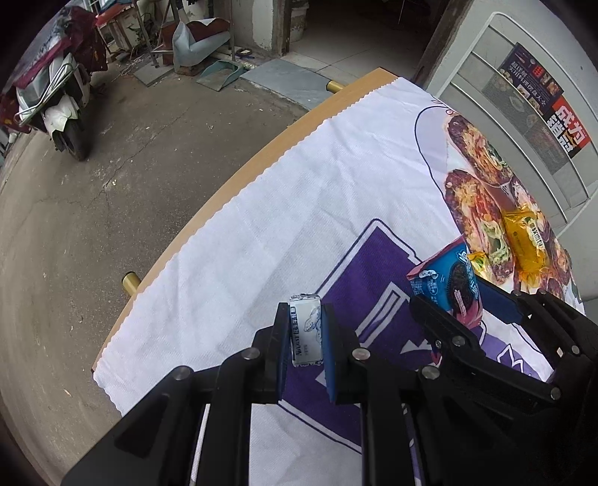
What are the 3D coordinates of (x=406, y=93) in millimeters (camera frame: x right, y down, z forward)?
(154, -238, 261)

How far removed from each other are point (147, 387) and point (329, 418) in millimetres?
156

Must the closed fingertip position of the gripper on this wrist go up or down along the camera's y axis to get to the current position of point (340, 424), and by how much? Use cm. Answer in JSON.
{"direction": "down", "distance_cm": 10.5}

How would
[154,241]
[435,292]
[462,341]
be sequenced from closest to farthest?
[462,341]
[435,292]
[154,241]

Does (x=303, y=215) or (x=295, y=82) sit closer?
(x=303, y=215)

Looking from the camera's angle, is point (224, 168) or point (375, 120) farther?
point (224, 168)

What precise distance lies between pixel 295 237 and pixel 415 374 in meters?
0.136

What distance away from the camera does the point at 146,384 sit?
0.136 metres

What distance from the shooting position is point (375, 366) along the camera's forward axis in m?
0.071

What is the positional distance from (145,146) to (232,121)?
1.548 feet

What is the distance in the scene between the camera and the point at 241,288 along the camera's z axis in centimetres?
16.8

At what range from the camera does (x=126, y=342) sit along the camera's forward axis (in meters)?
0.144

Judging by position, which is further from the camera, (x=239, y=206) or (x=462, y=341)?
(x=239, y=206)

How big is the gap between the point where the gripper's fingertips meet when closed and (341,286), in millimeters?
54

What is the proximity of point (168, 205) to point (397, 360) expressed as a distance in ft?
3.039

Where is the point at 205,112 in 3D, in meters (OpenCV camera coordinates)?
(-0.507, -0.704, 0.936)

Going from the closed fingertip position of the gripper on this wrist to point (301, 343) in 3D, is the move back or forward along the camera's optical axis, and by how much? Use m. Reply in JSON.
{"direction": "back", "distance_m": 0.022}

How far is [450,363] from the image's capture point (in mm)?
78

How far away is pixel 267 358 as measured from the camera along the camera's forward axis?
0.253 feet

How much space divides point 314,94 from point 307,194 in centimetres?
104.9

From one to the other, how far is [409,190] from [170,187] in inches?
36.33

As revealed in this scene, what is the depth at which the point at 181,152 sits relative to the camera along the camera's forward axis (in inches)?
33.96

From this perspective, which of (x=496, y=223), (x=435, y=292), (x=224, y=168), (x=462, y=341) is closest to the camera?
(x=462, y=341)

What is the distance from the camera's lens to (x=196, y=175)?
0.836m

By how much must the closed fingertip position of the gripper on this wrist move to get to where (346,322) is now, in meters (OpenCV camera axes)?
(0.032, 0.020, 0.038)

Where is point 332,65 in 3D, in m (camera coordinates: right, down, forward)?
(0.167, -1.119, 1.048)

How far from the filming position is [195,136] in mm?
891
